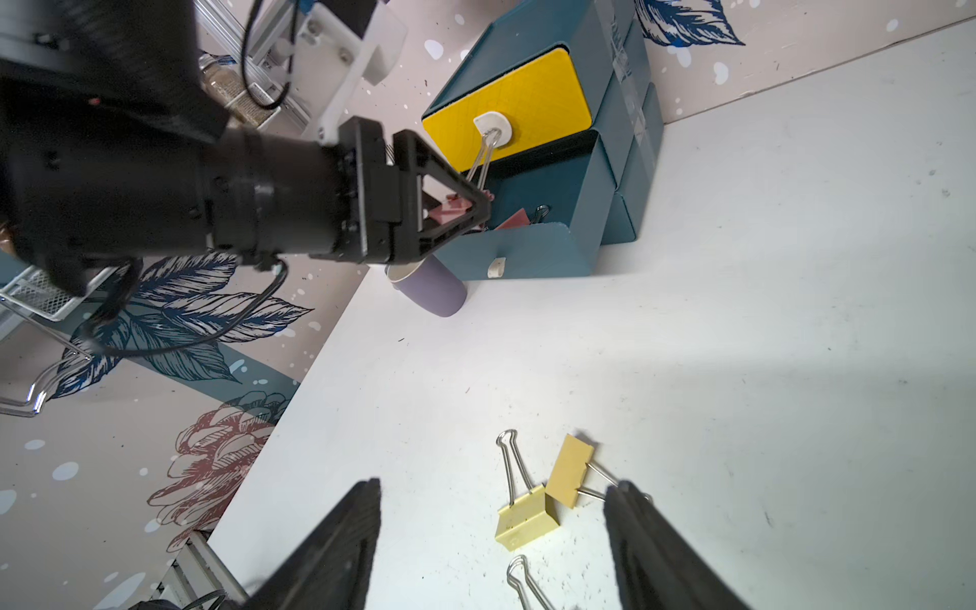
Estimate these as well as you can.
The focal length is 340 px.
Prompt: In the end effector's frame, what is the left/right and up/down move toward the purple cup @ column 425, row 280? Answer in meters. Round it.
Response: It's 0.09 meters to the left and 0.10 meters down.

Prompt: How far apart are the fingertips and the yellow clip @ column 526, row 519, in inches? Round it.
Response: Close to 9 inches.

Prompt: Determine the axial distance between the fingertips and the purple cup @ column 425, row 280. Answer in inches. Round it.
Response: I'd say 15 inches.

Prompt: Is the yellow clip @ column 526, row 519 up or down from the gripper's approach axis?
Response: The gripper should go down.

